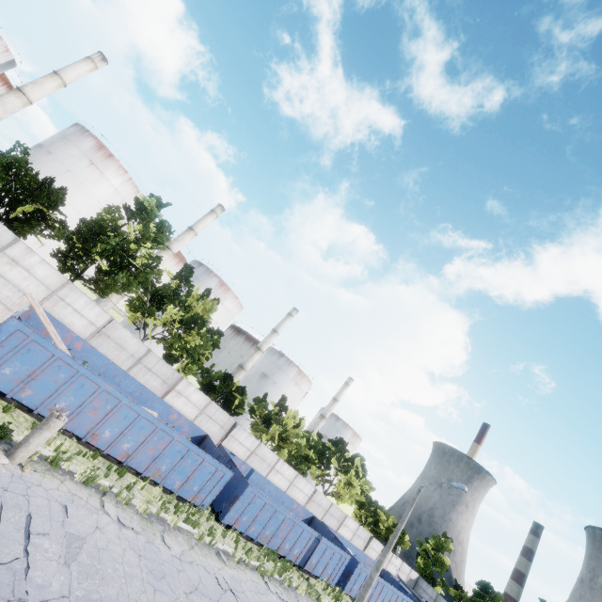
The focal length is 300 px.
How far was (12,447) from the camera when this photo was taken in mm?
8625

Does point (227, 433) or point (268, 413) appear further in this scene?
point (268, 413)

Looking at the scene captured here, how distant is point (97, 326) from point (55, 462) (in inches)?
383

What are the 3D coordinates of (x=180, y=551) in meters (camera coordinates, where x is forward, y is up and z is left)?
(10.83, -9.02, 4.35)

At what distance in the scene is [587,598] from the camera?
78562 millimetres

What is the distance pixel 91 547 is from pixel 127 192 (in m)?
47.0

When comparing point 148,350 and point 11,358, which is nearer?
point 11,358

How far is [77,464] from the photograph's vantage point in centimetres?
1057

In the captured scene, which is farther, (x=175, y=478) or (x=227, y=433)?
(x=227, y=433)

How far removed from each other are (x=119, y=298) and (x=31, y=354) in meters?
36.7

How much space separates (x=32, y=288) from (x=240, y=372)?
144 feet

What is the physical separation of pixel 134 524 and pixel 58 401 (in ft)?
17.0

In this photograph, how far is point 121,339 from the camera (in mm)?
18062

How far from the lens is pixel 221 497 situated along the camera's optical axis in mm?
16406

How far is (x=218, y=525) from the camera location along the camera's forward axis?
604 inches

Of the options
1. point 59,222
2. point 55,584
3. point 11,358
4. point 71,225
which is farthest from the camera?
point 71,225

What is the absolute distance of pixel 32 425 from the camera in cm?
1025

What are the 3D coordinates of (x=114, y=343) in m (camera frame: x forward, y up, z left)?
(17.89, -2.54, 11.10)

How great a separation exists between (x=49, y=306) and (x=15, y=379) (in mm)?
7207

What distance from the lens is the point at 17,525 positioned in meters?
6.83

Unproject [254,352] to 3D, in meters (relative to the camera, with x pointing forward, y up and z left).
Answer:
(58.75, -10.01, 9.09)

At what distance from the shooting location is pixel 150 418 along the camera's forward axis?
1293 cm

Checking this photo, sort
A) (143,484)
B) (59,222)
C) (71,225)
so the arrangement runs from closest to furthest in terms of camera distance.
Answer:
(143,484), (59,222), (71,225)
